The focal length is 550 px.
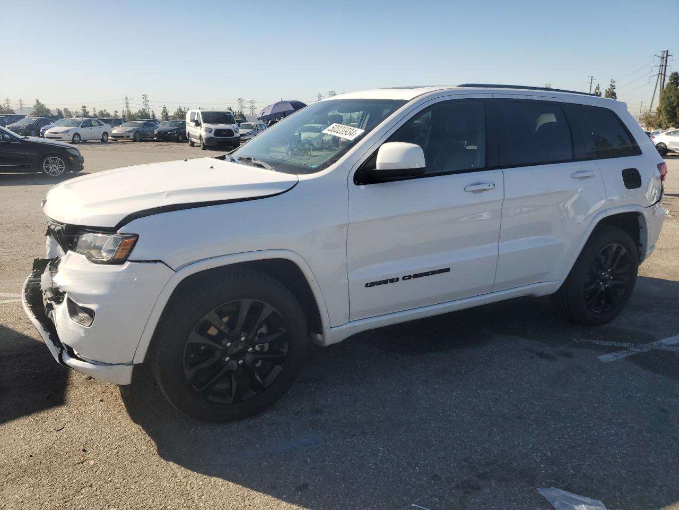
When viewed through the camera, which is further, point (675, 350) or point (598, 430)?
point (675, 350)

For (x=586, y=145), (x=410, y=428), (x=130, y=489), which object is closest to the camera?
(x=130, y=489)

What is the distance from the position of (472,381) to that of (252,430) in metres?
1.49

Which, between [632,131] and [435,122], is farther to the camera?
[632,131]

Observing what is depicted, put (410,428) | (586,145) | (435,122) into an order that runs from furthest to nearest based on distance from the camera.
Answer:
(586,145), (435,122), (410,428)

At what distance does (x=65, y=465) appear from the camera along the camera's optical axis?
2717mm

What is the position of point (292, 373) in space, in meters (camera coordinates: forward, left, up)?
(3.20, 0.27, -0.69)

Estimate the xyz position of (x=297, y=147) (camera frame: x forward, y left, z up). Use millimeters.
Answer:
(3754, 284, 733)

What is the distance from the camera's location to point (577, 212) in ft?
13.5

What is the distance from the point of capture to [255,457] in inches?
111

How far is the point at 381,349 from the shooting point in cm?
409

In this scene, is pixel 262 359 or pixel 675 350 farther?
pixel 675 350

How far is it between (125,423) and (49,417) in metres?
0.43

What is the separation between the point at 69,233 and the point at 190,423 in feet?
3.99

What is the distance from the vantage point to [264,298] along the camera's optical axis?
2975 millimetres

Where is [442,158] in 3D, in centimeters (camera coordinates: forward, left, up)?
(361, -67, 63)

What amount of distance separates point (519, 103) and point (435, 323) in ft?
6.08

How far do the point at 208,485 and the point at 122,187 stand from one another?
1678mm

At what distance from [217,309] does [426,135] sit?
1761 mm

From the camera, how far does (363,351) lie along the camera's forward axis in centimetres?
407

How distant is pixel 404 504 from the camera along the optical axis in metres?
2.48

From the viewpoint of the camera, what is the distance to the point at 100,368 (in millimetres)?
2723

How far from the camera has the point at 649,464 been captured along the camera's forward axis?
2.80m
